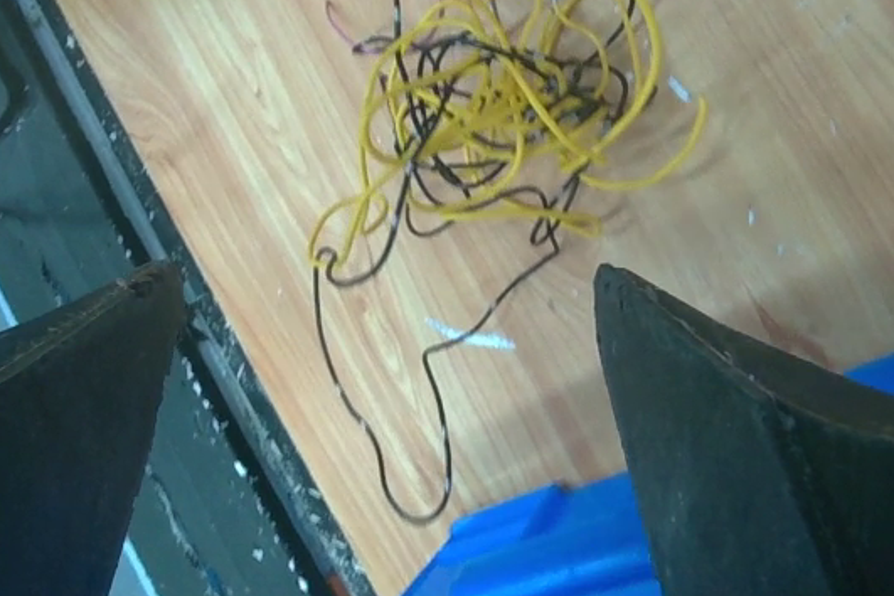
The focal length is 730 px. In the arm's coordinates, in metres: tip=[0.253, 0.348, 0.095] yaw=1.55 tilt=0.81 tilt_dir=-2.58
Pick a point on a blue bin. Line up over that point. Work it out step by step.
Blue bin: at (553, 546)
Spot straight below the gripper: (541, 197)
Gap right in the image ~ 0.028 m
Gap up in the image ~ -0.071 m
Image right, in the arm's axes = (cos(yaw), sin(yaw)) = (cos(1.55), sin(1.55)) = (0.021, 1.000)
Image up, in the arm's axes = (-sin(yaw), cos(yaw)) = (-1.000, 0.021)
Move = gap right * image right + gap up * image up = 0.028 * (0.021, 1.000) + (-0.071) * (-1.000, 0.021) = (0.072, 0.027) m
Target = tip + move = (0.253, 0.348) + (0.072, 0.027) = (0.325, 0.375) m
Distance to move = sqrt(0.072**2 + 0.027**2) = 0.077 m
Lined up already (within 0.02 m)? 0.077 >= 0.02, so no
